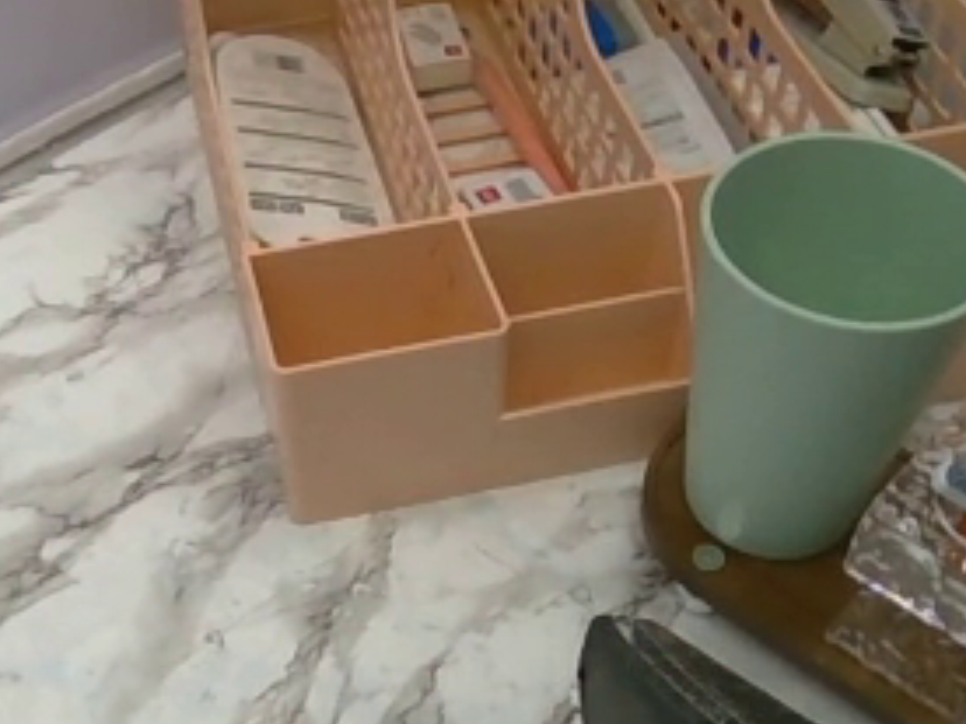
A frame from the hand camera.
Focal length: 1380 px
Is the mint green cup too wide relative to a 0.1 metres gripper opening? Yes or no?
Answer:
no
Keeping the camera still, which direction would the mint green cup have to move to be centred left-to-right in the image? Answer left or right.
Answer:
left
